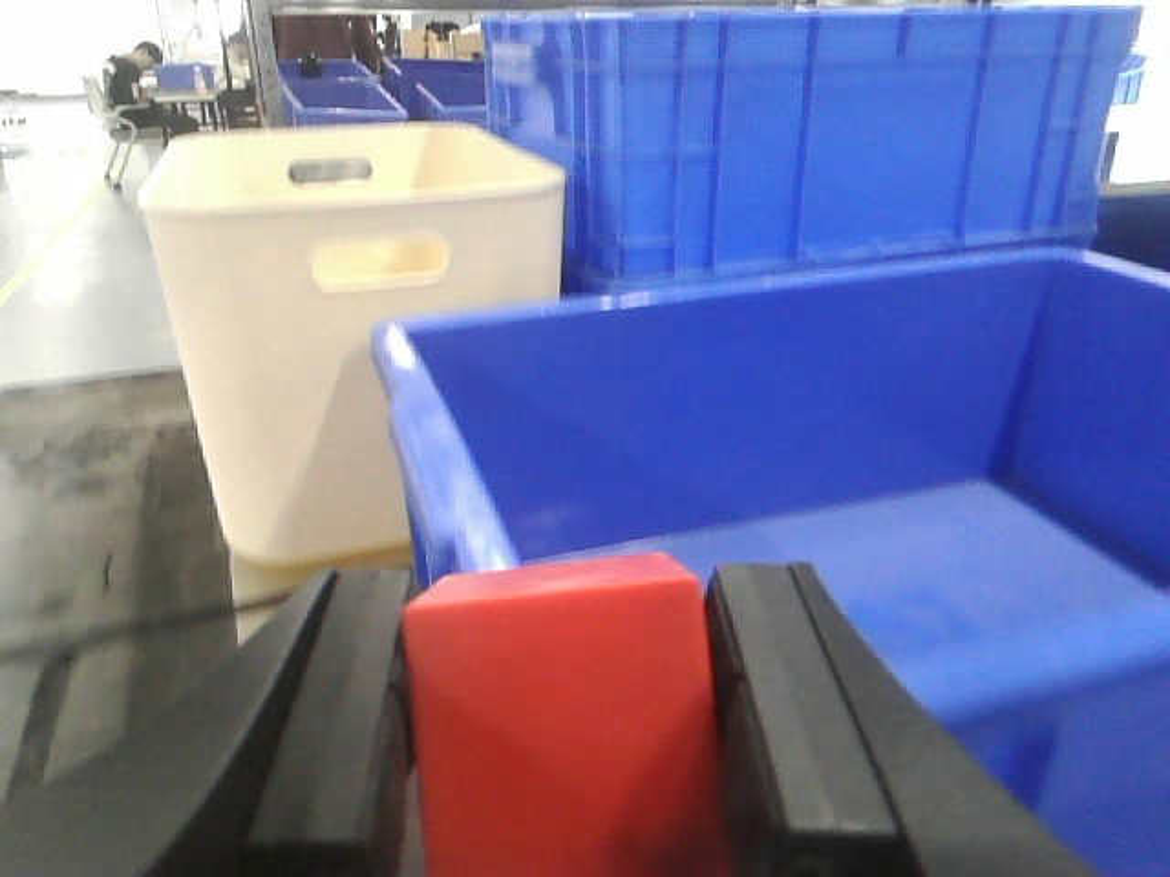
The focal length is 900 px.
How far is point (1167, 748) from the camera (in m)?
0.278
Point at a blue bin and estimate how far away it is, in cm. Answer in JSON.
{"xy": [728, 141], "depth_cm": 56.5}
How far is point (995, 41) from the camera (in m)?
0.597
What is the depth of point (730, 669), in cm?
9.4
